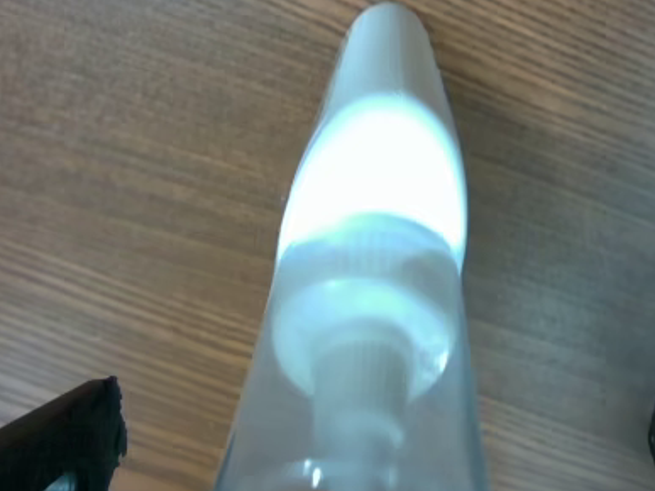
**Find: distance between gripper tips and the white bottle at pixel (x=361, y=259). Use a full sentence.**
The white bottle at pixel (x=361, y=259) sits 3 cm from the gripper's fingertips.

